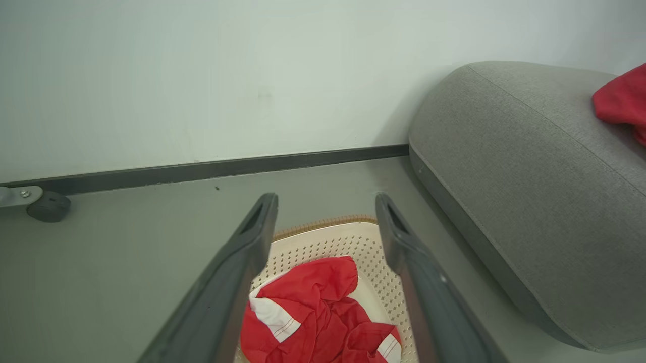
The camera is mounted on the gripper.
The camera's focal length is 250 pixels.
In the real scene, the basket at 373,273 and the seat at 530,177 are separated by 30.7 cm, point to point.
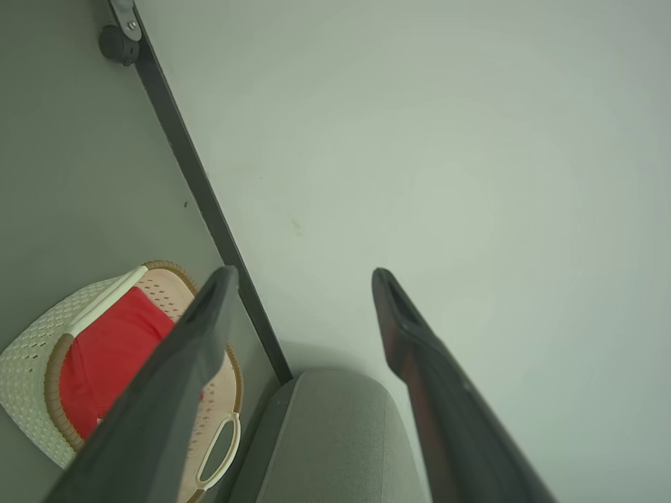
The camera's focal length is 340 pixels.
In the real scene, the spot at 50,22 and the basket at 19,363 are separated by 52.9 cm, point to point.
